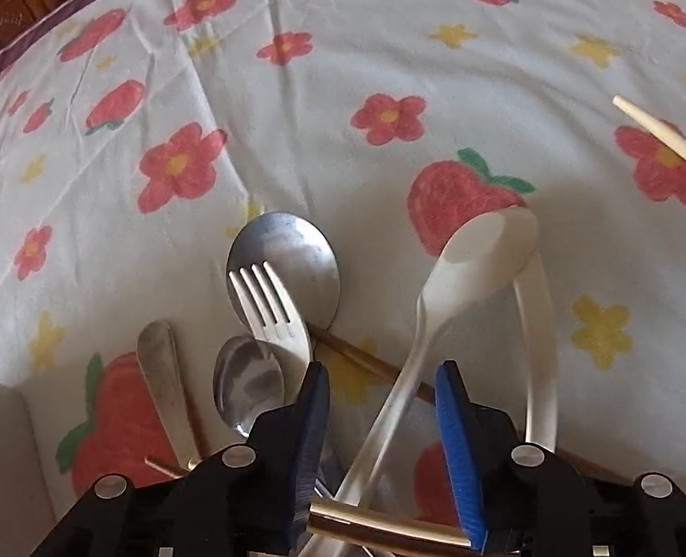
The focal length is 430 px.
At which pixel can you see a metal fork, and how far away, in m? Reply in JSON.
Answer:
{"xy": [267, 301], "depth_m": 0.147}

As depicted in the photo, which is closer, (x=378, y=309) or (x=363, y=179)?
(x=378, y=309)

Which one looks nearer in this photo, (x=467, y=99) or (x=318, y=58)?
(x=467, y=99)

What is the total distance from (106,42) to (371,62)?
0.853ft

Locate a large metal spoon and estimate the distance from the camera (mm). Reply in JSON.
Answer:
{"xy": [292, 251], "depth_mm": 154}

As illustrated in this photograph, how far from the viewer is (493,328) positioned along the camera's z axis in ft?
0.479

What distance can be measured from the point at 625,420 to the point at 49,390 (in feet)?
0.808

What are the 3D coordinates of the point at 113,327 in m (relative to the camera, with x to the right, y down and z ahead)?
(-0.105, 0.022, 0.177)

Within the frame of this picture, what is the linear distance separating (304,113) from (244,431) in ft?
0.495

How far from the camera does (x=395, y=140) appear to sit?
18.8 centimetres

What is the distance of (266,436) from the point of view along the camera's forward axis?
3.61 inches

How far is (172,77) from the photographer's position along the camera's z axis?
0.247m

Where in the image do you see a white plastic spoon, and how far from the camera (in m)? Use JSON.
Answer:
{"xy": [441, 322], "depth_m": 0.144}

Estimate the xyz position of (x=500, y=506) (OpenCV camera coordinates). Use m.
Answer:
(0.028, 0.042, 0.068)

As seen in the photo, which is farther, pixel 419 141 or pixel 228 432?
pixel 419 141

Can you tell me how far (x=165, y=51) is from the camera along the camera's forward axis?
0.871 ft

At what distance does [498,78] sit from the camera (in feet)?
0.640

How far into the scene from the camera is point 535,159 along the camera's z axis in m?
0.171

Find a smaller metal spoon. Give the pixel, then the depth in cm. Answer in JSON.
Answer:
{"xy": [242, 379], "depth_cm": 15.5}

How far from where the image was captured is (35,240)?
0.212 metres

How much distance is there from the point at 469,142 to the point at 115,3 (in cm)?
41.0
